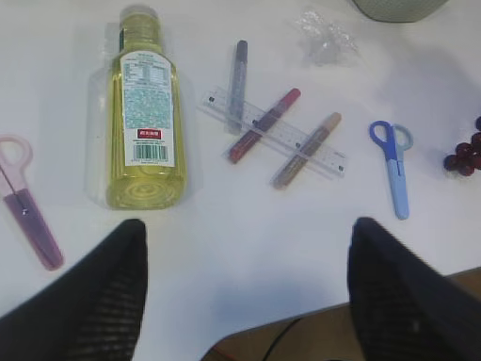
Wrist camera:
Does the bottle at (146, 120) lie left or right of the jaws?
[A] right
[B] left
B
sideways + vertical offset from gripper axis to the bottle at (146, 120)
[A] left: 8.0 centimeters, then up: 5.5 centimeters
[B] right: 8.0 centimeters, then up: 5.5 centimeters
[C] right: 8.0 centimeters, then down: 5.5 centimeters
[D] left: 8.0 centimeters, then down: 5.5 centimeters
D
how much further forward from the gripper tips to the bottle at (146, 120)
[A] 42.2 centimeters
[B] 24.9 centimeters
B
